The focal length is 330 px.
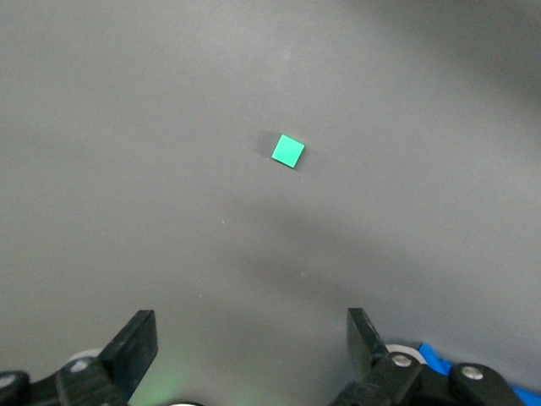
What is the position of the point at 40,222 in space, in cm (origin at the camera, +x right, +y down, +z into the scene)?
(-39.5, 2.6, 55.0)

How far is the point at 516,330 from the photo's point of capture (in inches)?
22.14

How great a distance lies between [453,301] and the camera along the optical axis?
554 mm

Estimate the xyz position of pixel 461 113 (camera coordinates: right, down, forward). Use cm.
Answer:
(27.7, -13.6, 47.6)

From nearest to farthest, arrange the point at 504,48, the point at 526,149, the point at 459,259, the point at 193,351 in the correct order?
1. the point at 504,48
2. the point at 526,149
3. the point at 459,259
4. the point at 193,351

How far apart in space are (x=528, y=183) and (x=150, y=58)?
0.60 meters

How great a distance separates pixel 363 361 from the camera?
4.83 inches

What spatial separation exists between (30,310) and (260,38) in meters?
0.62

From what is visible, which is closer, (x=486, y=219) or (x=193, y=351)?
(x=486, y=219)

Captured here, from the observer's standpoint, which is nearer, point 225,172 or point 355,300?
point 225,172

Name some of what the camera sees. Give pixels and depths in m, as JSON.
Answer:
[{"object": "green cube", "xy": [288, 151], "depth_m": 0.479}]

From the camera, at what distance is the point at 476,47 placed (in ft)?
1.49

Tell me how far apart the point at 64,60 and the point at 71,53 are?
0.59 inches

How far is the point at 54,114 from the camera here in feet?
1.66

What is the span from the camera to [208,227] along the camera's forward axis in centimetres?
54.0

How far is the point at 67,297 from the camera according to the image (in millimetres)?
583

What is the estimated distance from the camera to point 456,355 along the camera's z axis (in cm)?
57.8

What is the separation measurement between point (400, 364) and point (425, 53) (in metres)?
0.48
